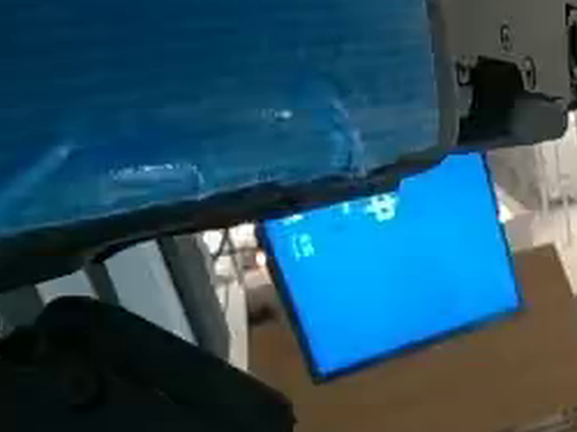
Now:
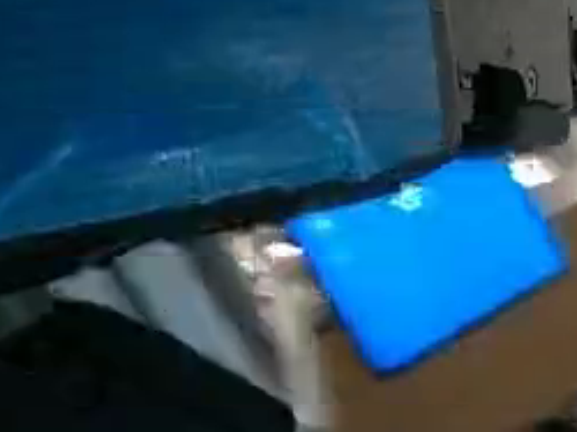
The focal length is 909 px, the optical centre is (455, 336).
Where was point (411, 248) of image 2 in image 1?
[377, 261]
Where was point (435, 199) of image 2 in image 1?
[408, 212]
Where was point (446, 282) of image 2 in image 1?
[406, 301]
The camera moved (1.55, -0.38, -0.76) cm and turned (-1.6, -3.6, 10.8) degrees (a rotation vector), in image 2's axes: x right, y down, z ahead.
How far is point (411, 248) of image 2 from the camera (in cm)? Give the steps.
Match in image 1: (377, 261)
Lens distortion: small
Without the rotation = (377, 261) rotated by (1.6, 3.6, -10.8) degrees = (419, 246)
Disparity in x = 419 − 411 = 8 px, too small to triangulate
Depth by eye ≈ 142.6 cm
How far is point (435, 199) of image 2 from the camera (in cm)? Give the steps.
Match in image 1: (408, 212)
Lens distortion: small
Without the rotation = (408, 212) rotated by (1.6, 3.6, -10.8) degrees = (440, 192)
Disparity in y = 192 − 199 = -7 px, too small to triangulate
Depth by eye ≈ 142.1 cm
